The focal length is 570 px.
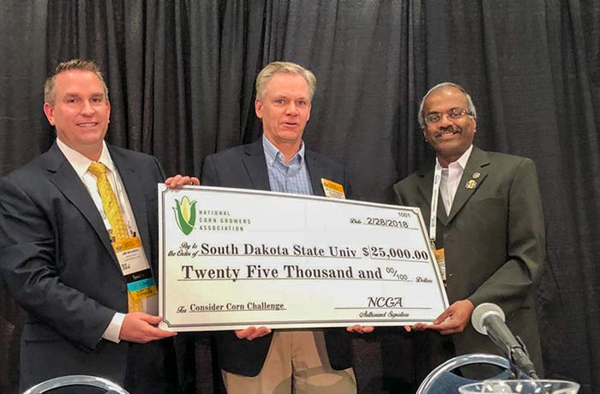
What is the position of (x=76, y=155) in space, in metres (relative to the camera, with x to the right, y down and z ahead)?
(-0.95, -0.18, 2.40)

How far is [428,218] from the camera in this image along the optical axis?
2.77 meters

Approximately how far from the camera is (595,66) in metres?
3.34

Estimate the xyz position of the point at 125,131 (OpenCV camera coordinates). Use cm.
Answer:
(-93, -35, 301)

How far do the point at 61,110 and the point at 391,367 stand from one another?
2.16m

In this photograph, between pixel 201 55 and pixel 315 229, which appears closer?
pixel 315 229

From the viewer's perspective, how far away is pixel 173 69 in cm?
310

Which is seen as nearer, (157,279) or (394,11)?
(157,279)

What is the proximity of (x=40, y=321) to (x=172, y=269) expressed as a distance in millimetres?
592

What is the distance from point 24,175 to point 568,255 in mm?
2851

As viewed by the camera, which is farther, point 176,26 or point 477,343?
point 176,26

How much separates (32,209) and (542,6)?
2.93 metres

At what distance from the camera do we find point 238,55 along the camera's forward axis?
3158 millimetres

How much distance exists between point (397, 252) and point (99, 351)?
132 cm

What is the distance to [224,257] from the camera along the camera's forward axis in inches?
89.1

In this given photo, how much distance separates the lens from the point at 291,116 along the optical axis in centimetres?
269

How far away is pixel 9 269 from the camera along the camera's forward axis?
2.17 meters

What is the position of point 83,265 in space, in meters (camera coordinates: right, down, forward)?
(-0.86, 0.27, 2.24)

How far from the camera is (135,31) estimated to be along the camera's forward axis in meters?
3.02

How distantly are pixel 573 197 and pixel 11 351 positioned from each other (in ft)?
10.3

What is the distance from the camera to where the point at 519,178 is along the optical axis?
2664mm
